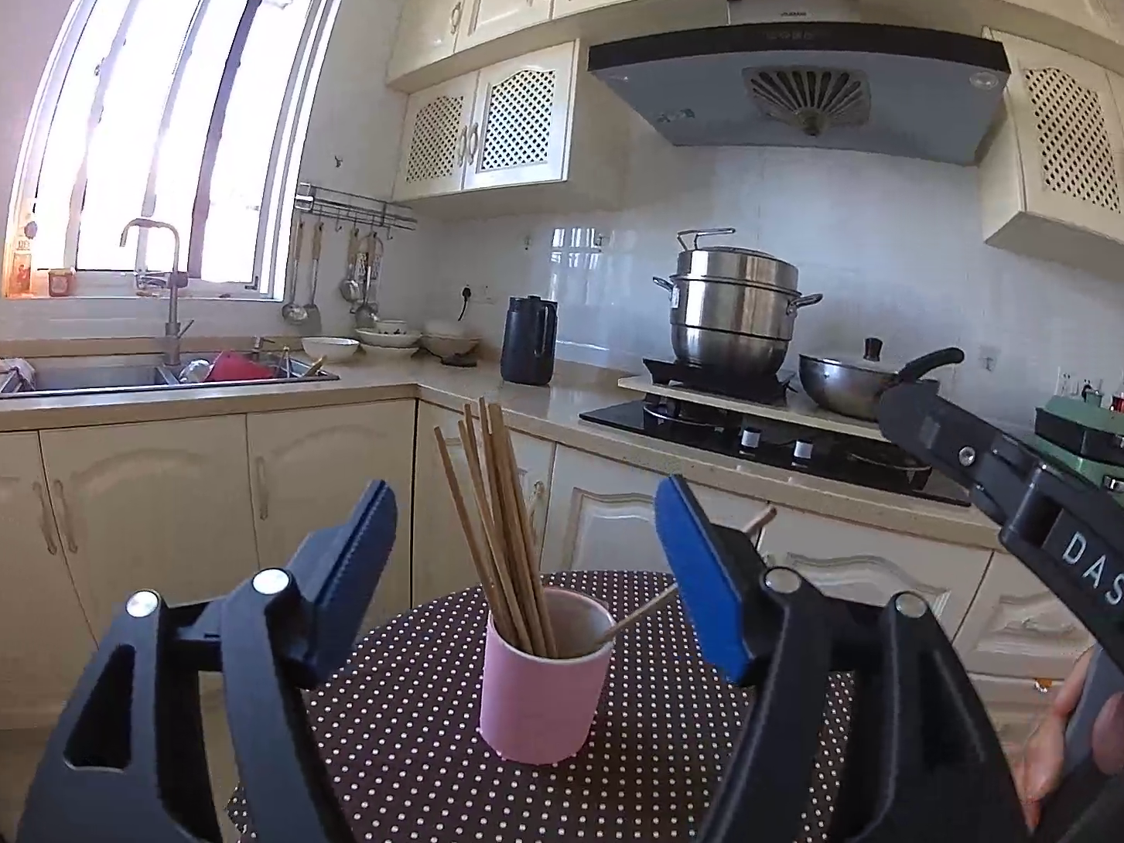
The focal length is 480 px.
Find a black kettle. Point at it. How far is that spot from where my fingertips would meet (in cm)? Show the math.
Where the fingertips would meet: pixel (521, 487), depth ≈ 13.1 cm
Black kettle: pixel (530, 340), depth ≈ 120.8 cm
Forward = object depth − fingertip depth = 120.8 − 13.1 = 107.7 cm
Right of the fingertips ≈ 1.9 cm
Down from the fingertips ≈ -9.3 cm
Straight-line distance = √(forward² + right² + down²) = √(107.7² + 1.9² + (-9.3)²) = 108.1 cm
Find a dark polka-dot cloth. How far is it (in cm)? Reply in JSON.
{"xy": [412, 737], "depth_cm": 24.8}
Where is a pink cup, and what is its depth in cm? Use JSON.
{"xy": [545, 683], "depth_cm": 22.2}
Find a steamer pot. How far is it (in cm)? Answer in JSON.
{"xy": [737, 311], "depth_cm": 83.5}
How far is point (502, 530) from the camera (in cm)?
28.6
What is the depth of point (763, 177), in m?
1.082
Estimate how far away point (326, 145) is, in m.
1.326
